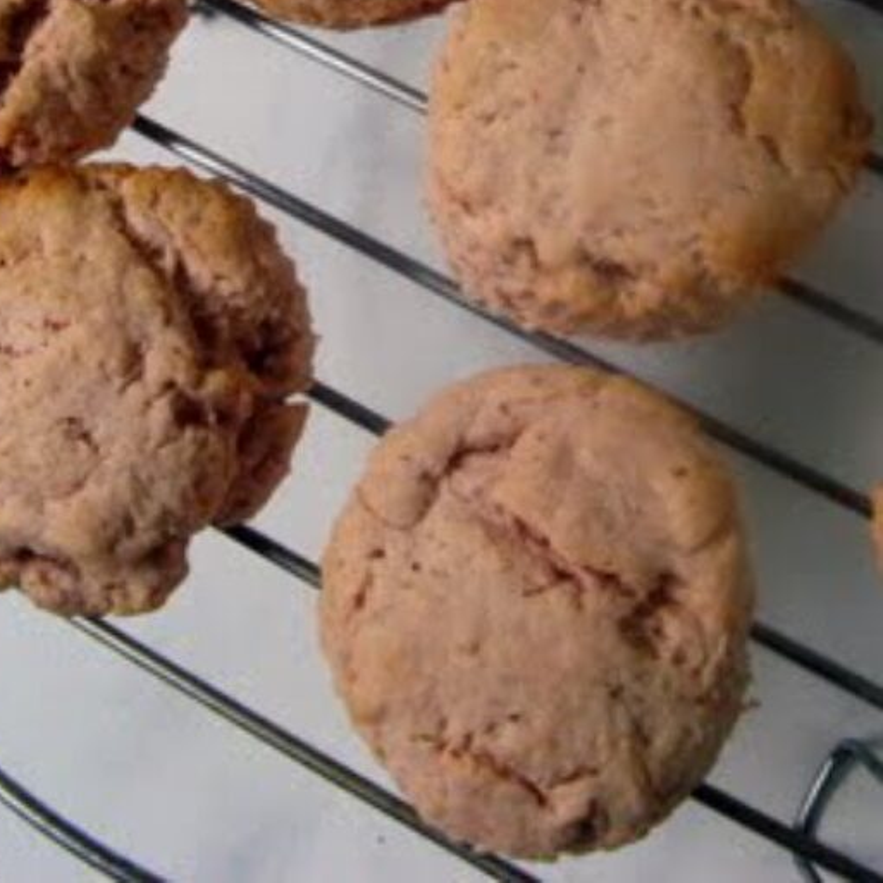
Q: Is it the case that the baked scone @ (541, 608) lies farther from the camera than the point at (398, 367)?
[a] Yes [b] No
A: b
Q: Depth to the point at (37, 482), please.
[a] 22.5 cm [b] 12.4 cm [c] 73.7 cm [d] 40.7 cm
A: d
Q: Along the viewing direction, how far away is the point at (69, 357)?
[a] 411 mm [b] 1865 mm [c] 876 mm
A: a
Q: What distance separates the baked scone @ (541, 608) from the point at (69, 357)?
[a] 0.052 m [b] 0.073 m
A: b
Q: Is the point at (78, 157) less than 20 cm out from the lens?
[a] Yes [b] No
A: b
